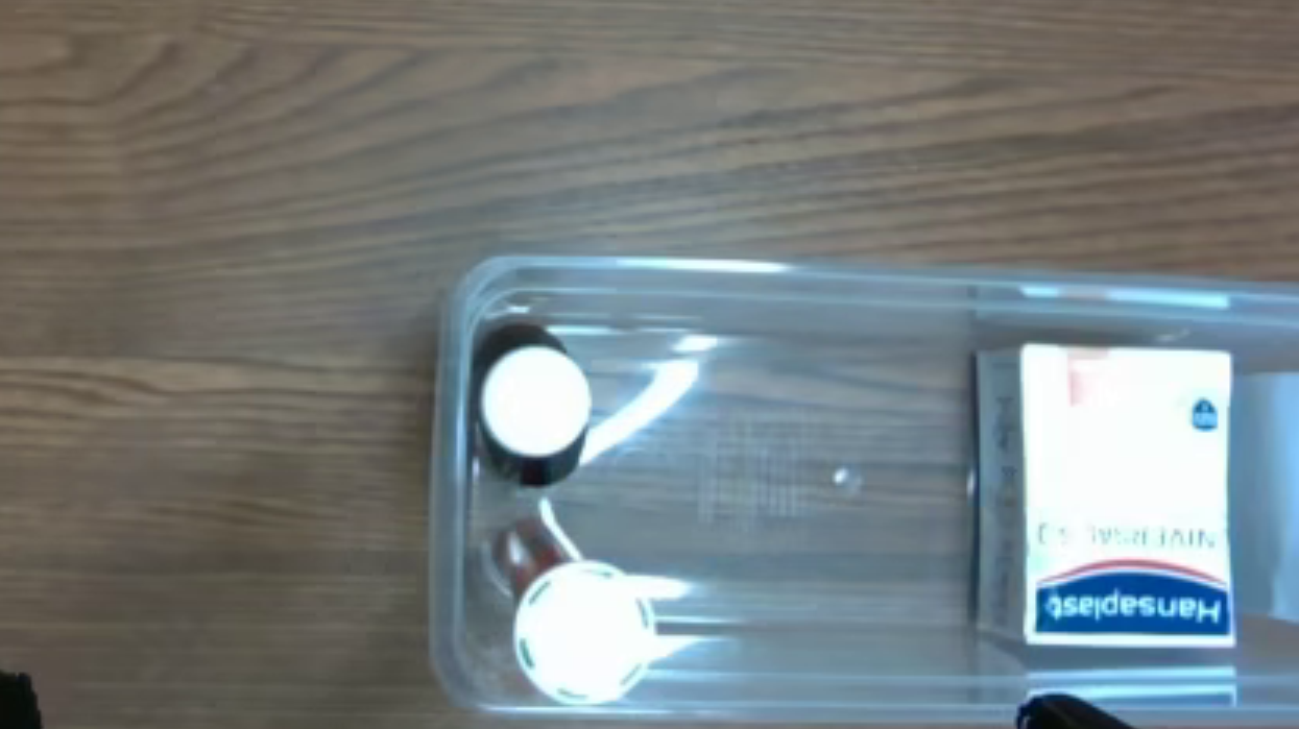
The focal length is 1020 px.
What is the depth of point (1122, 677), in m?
0.345
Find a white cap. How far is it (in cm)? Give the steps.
Pixel: (583, 608)
Edges: (514, 632), (655, 632)
Size in the image = 655 − 514 = 141 px
Actual size ≈ 3.4 cm
Depth = focal length × actual size / size in the image = 1020 × 3.4 / 141 = 24.6 cm
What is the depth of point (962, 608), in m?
0.398
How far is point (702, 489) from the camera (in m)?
0.391
